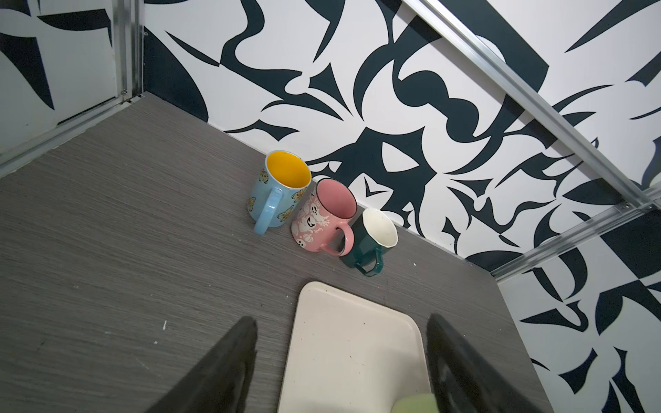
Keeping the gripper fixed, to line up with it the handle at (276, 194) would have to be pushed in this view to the right.
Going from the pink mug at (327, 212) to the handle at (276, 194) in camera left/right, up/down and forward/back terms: 79 mm to the left, 29 mm up and 20 mm back.
